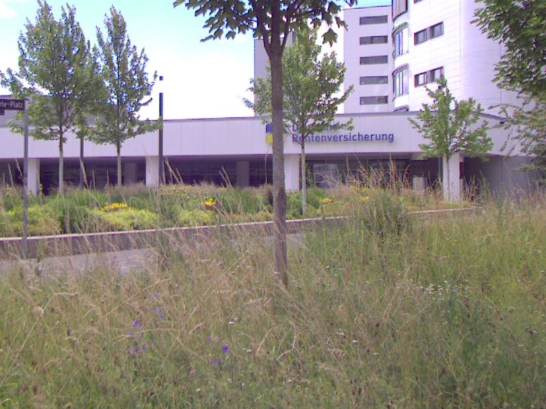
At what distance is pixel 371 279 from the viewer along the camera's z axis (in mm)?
6930

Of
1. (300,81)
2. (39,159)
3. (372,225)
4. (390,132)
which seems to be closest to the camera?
(372,225)

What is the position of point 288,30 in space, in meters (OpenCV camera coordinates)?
(0.12, -1.55, 6.09)

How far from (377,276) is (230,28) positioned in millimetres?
2714

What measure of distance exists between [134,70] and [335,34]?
57.3ft

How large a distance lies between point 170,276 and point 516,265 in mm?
3728

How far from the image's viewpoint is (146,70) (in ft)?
74.3

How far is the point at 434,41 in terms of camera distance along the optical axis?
5258 centimetres

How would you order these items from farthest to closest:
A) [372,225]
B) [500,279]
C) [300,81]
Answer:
[300,81]
[372,225]
[500,279]

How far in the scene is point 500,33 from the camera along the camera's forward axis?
1336cm

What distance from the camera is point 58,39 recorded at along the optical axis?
61.3 feet

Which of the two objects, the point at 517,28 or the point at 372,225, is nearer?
the point at 372,225

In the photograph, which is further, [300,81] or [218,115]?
[218,115]

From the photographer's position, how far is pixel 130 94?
22354mm

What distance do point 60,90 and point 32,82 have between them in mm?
901

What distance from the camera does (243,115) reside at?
44015 millimetres

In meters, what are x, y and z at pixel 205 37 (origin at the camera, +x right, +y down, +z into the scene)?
(-0.65, -1.54, 6.22)

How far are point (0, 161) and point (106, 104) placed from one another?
1403 inches

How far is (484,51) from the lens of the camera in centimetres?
4831

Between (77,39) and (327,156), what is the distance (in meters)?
32.6

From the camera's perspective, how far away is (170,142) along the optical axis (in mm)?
44697

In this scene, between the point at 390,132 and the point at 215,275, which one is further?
the point at 390,132

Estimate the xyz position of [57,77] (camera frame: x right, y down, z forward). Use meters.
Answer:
(-6.48, -3.70, 18.92)
